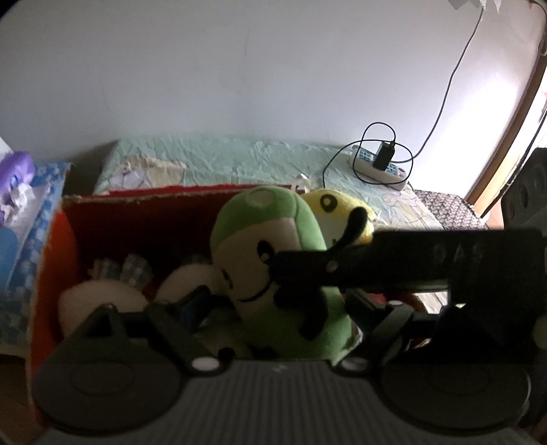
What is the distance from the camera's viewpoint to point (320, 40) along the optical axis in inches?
18.78

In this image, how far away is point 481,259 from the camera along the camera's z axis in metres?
0.07

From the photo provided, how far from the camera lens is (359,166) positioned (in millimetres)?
639

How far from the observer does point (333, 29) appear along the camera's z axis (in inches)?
18.11

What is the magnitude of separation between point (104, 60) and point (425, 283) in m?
0.62

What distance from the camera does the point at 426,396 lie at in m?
0.04

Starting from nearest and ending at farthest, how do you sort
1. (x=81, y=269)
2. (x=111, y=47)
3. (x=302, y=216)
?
(x=302, y=216) < (x=81, y=269) < (x=111, y=47)

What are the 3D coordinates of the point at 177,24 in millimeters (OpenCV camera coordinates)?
(-209, -412, 359)

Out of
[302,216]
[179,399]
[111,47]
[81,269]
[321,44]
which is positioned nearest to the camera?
[179,399]

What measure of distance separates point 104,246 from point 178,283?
110 mm

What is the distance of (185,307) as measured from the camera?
0.11m

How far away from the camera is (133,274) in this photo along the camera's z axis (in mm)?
207

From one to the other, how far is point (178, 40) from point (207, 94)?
0.15 metres

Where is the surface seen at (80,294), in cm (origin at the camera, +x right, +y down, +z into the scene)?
(-13.7, 4.5, 13.0)

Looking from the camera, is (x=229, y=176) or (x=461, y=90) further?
(x=461, y=90)

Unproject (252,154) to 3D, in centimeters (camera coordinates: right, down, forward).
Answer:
(-6.6, -16.8, 56.6)

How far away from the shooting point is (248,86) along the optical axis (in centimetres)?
52.1

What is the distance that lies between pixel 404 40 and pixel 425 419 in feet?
2.64

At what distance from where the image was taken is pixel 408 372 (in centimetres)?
5.3

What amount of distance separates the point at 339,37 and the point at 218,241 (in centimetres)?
60.4

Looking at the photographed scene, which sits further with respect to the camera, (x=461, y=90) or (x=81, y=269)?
(x=461, y=90)

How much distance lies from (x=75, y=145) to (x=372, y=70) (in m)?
0.79

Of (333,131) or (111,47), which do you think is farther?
(333,131)
